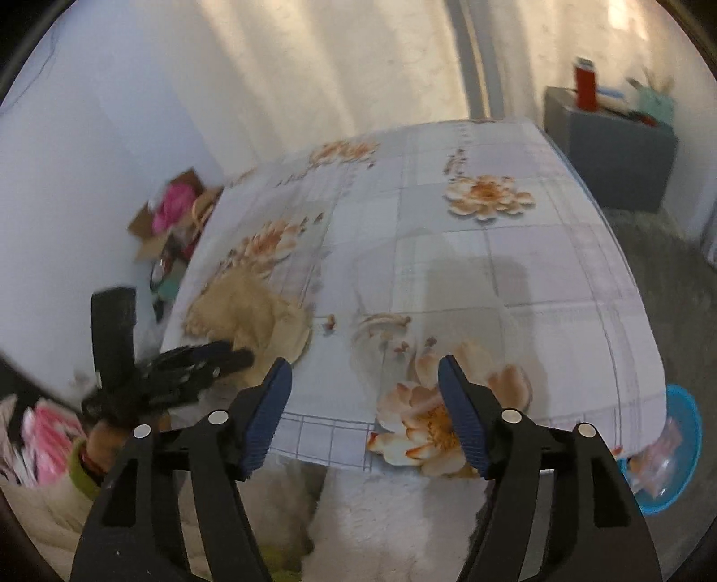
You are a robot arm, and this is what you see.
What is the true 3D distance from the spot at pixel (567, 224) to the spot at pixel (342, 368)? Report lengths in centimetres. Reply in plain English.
Measured in 3D, the distance from the spot at pixel (567, 224) to the spot at pixel (342, 368) is 28.6 cm.

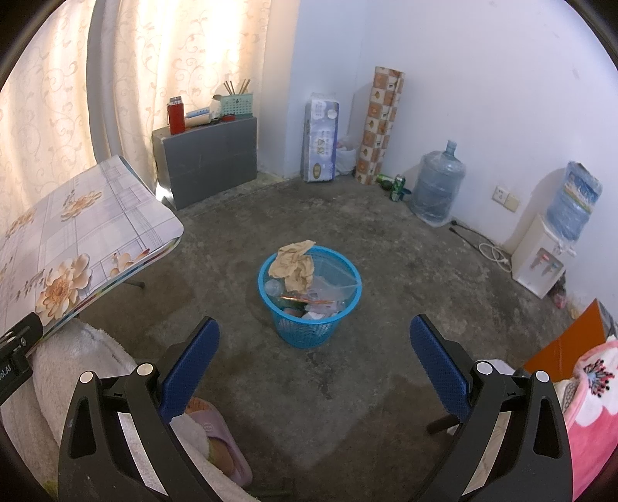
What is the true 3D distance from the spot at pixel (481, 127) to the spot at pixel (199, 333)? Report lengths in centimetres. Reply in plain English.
Measured in 3D, the distance from the spot at pixel (481, 127) to the spot at pixel (199, 333) is 145.9 cm.

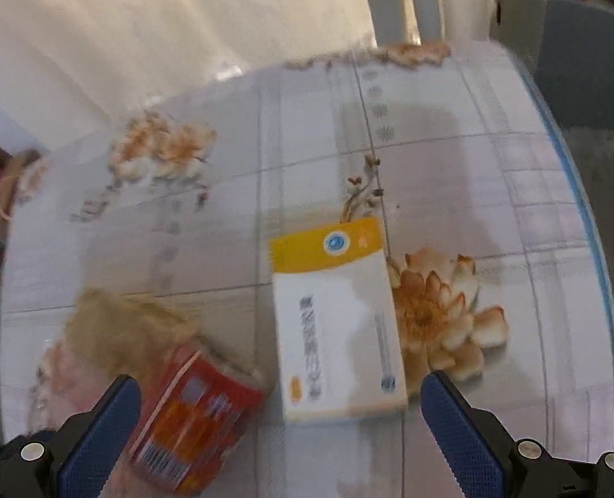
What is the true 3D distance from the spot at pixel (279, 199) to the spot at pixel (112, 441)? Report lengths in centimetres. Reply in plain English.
Measured in 3D, the distance from the spot at pixel (279, 199) to the spot at pixel (112, 441) is 21.0 cm.

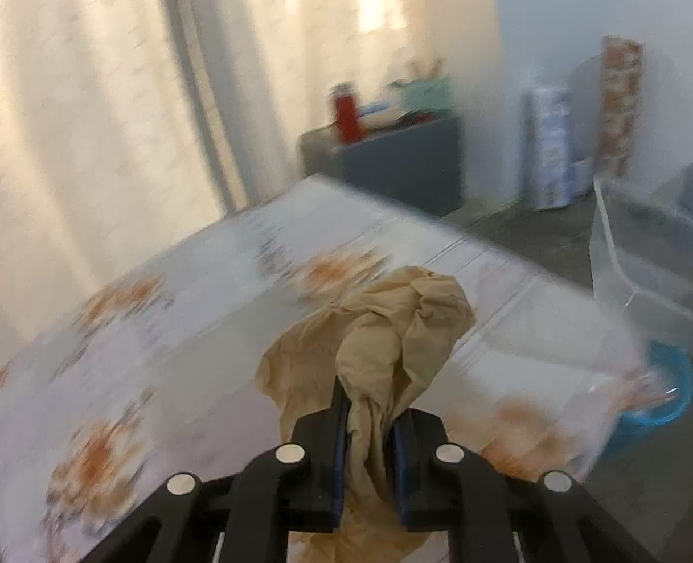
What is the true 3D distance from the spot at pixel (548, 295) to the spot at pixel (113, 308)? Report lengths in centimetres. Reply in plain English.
Measured in 3D, the distance from the spot at pixel (548, 295) to the spot at pixel (113, 308) is 52.5 cm.

